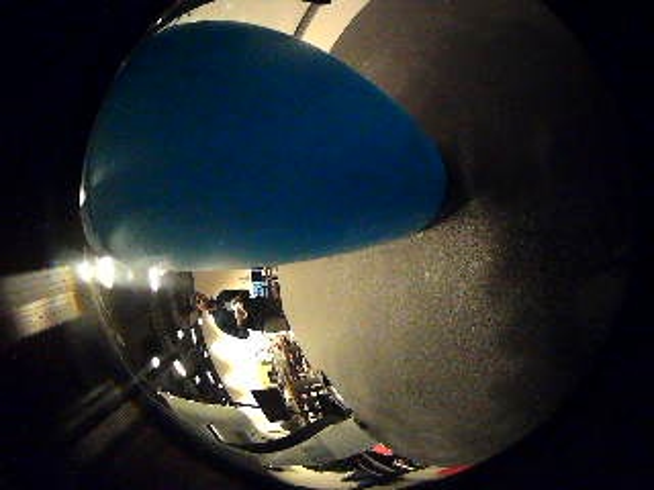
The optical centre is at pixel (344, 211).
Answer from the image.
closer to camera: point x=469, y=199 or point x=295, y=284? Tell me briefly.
Looks like point x=469, y=199.
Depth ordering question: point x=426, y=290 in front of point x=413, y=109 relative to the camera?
Yes.
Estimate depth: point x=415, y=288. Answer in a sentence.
The depth is 7.9 centimetres.
